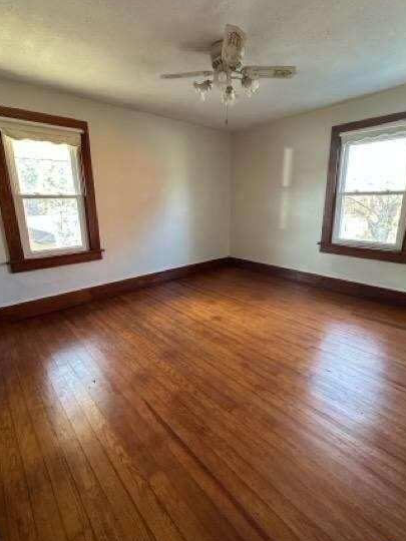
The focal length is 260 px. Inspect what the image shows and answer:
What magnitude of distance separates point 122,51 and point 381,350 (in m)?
3.40

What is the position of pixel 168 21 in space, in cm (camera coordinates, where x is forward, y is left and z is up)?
(172, 24, 172)

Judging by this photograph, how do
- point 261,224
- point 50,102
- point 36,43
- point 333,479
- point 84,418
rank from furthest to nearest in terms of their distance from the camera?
point 261,224 > point 50,102 > point 36,43 > point 84,418 > point 333,479

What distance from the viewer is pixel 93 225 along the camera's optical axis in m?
3.35

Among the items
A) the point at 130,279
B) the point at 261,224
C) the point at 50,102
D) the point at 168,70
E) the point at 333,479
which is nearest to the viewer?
the point at 333,479

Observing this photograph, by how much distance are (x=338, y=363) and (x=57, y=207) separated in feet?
11.1

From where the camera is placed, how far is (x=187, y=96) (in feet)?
9.84

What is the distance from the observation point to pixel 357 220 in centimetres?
346

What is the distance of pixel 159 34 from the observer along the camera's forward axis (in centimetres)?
186

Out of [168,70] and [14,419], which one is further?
[168,70]

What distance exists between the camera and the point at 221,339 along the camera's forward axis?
2.55 metres

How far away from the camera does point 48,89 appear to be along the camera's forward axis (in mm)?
2796

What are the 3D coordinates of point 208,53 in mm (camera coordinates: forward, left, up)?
(2112, -42, 1833)

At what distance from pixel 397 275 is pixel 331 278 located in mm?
795

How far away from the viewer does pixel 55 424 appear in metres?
1.62

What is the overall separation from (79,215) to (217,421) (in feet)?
9.37

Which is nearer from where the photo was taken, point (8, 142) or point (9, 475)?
point (9, 475)

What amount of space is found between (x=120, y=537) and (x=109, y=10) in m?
2.83

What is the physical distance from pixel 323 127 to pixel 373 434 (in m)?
3.65

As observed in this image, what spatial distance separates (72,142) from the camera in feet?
9.85

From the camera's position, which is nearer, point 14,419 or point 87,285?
point 14,419

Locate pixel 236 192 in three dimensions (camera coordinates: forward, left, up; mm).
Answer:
(4879, -634, 1498)

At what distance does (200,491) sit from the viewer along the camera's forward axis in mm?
1228
